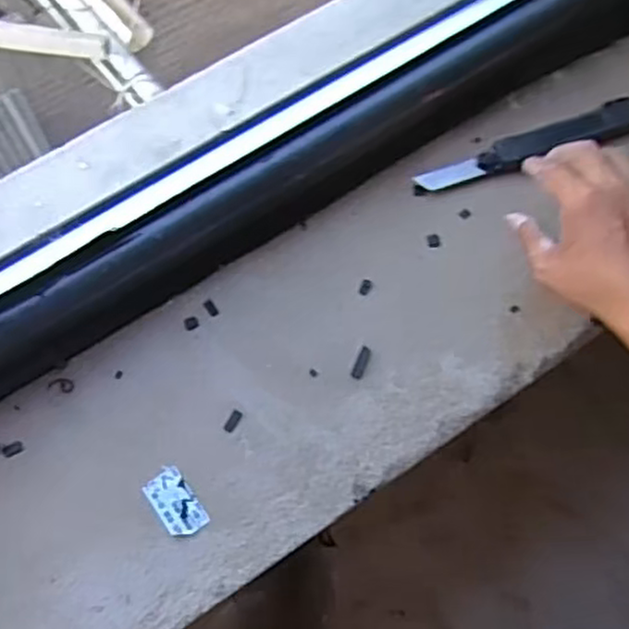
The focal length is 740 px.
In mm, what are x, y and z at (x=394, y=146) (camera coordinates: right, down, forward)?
(67, -141, 626)

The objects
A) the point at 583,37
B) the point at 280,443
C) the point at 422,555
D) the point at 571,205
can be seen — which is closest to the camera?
the point at 571,205

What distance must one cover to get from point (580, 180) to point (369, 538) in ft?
3.12

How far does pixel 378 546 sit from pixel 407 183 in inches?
34.52

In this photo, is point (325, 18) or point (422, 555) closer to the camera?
point (325, 18)

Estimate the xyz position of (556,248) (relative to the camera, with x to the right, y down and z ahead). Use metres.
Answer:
(0.169, -0.047, 0.531)

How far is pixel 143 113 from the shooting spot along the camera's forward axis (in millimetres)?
633

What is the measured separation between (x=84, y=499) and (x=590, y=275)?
1.290ft

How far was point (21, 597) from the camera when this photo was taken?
1.693ft

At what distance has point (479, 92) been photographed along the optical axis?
64.5 centimetres

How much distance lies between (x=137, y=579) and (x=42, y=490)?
0.10 m

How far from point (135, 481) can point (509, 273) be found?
0.35 meters

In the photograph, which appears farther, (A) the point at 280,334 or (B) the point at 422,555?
(B) the point at 422,555

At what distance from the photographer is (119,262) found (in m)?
0.54

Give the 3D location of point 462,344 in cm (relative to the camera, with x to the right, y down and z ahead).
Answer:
(11.9, 2.4, 60.3)

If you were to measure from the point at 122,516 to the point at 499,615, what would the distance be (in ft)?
3.48

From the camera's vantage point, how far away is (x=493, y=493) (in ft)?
4.67

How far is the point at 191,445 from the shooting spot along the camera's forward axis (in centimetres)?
55.9

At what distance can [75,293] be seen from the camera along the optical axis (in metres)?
0.53

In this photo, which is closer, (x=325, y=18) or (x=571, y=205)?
(x=571, y=205)

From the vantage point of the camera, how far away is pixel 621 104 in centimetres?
65.8

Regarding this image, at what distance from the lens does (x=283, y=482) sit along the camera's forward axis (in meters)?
0.56

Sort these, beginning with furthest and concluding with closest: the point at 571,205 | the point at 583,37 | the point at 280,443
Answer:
the point at 583,37 → the point at 280,443 → the point at 571,205
